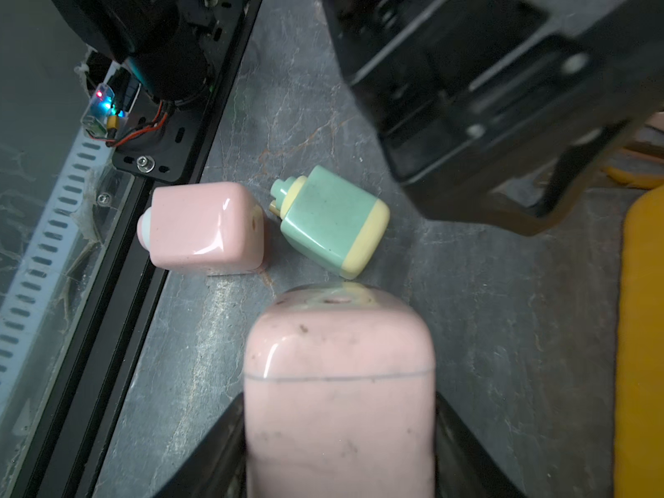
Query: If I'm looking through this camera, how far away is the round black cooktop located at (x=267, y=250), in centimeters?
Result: Not in view
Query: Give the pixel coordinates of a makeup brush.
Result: No makeup brush in view
